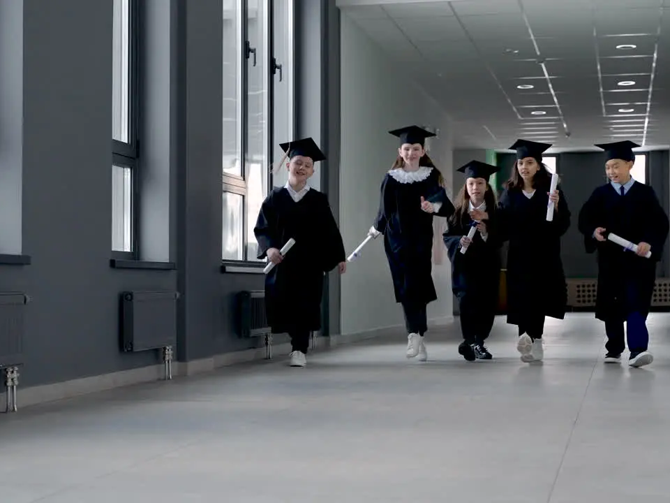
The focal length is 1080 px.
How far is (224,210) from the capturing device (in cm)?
768

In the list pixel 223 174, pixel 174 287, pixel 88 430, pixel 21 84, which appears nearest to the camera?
pixel 88 430

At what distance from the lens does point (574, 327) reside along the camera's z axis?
42.5 ft

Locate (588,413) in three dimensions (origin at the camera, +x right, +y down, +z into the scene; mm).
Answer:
(1010, 646, 4272)

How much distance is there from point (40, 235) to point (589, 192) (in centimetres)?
1731

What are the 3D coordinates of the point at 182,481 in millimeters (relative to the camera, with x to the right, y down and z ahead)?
(-403, 608, 2863)

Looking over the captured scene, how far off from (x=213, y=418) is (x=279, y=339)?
13.3 ft

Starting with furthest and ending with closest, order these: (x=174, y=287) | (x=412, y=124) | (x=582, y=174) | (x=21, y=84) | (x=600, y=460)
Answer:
1. (x=582, y=174)
2. (x=412, y=124)
3. (x=174, y=287)
4. (x=21, y=84)
5. (x=600, y=460)

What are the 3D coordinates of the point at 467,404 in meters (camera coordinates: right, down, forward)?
(0.57, 0.66, 4.64)

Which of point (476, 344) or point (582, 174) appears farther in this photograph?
point (582, 174)

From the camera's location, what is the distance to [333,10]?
972cm

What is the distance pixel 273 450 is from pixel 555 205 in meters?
3.99

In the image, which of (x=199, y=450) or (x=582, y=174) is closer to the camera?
(x=199, y=450)

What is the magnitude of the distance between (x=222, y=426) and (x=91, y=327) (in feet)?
5.14

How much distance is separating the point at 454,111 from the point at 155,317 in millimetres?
10453

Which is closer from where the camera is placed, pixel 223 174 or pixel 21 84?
pixel 21 84

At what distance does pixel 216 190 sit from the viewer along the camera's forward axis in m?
6.95

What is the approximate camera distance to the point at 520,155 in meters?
7.12

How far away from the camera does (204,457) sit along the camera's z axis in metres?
3.27

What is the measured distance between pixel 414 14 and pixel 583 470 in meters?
7.57

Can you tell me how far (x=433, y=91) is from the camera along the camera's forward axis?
46.0 ft

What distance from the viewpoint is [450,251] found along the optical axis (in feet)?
24.1

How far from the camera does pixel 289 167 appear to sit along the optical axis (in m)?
7.02
